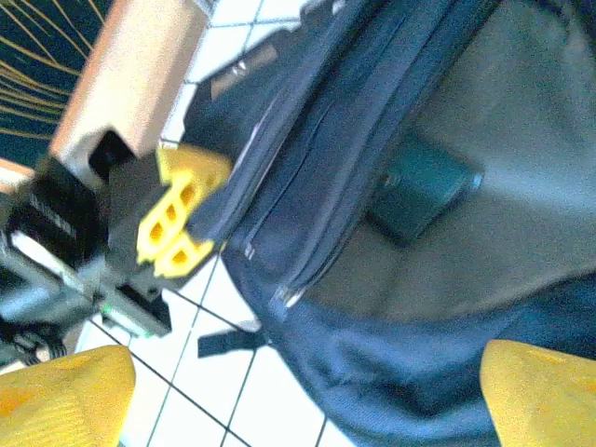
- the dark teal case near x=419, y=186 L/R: Right.
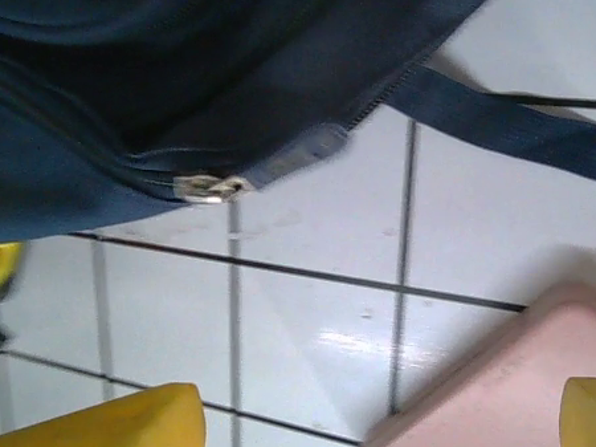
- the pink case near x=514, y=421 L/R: Right.
